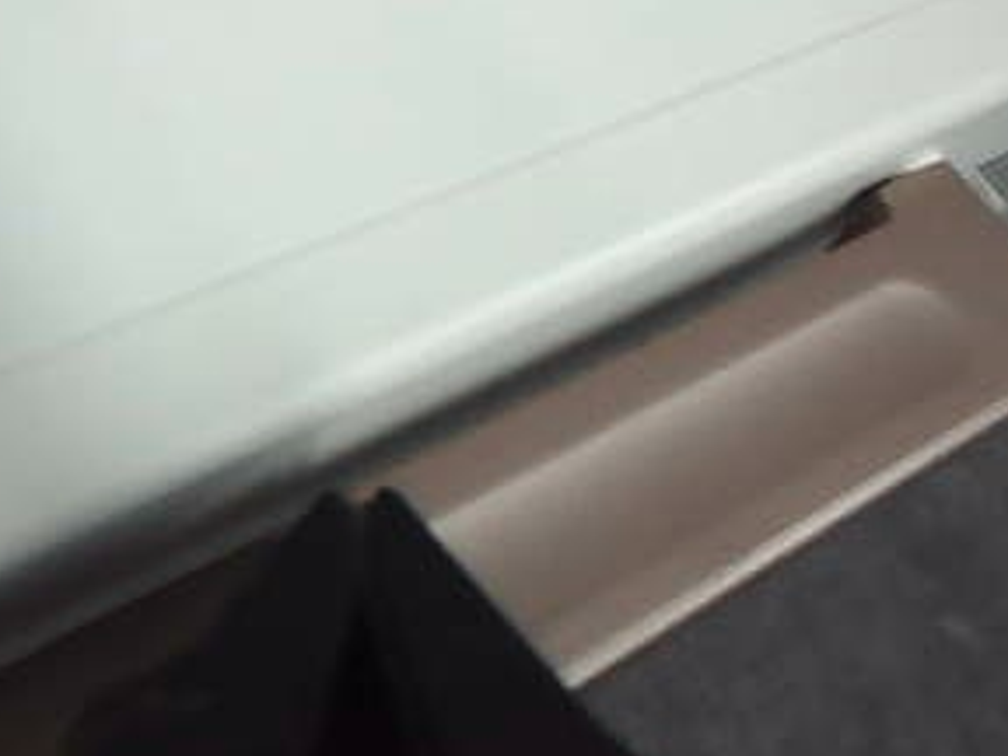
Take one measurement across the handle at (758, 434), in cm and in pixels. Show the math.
Physical size ≈ 2.3 cm
Edges: (686, 321), (821, 534)
Apparent size = √((821 − 686)² + (534 − 321)²) = 252 px
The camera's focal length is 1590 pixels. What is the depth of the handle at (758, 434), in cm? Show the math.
Depth = focal length × physical size ÷ apparent size = 1590 × 2.3 ÷ 252 = 14.5 cm
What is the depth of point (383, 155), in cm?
14.2
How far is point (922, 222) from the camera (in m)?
0.169
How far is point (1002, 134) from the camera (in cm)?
18.1
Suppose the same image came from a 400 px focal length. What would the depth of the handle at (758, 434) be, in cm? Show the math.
Depth = focal length × physical size ÷ apparent size = 400 × 2.3 ÷ 252 = 3.7 cm
